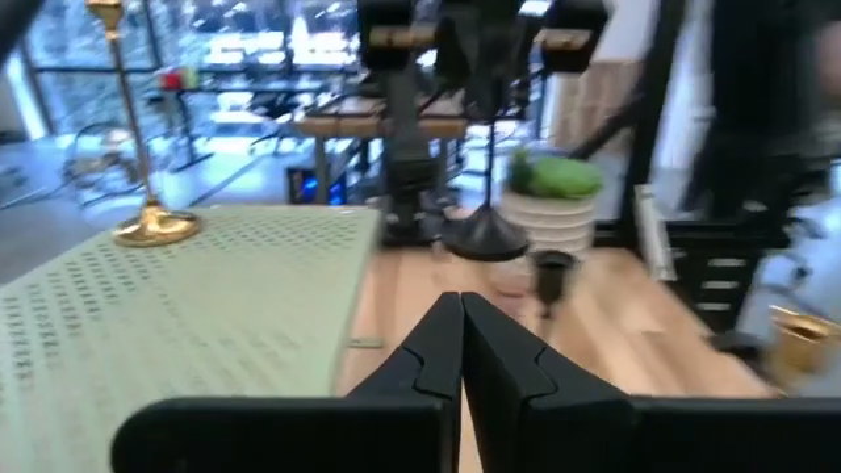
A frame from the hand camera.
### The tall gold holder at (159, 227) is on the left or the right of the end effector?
left

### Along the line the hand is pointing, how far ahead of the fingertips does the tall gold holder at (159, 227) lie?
23.6 centimetres

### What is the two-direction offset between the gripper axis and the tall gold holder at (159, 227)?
23.0 centimetres left, 5.4 centimetres down

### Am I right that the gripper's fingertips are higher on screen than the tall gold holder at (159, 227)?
no

